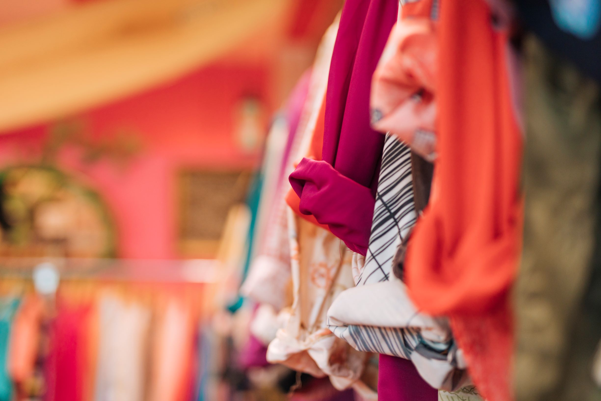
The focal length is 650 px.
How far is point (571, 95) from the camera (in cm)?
74.0
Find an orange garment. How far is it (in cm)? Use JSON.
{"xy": [408, 85], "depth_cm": 83.4}
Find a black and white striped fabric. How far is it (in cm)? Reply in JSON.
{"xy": [387, 293], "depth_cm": 92.2}
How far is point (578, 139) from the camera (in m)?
0.729
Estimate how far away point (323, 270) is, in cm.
118.2
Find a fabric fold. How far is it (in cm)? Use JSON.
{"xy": [334, 201], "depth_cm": 98.0}
